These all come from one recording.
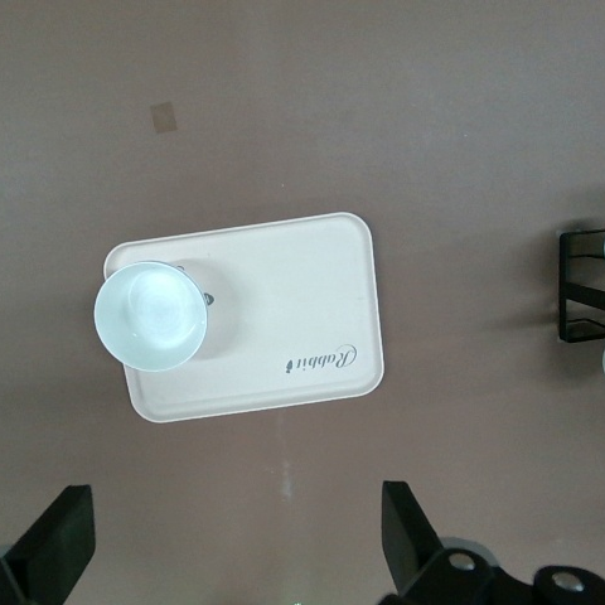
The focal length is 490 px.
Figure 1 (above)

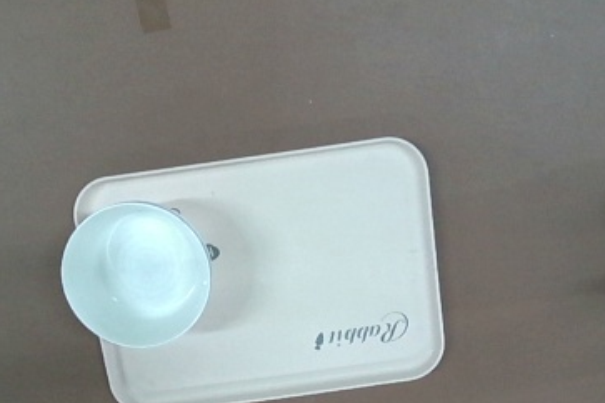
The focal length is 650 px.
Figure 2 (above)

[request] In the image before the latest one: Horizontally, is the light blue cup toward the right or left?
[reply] left
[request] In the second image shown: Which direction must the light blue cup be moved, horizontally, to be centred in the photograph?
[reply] right
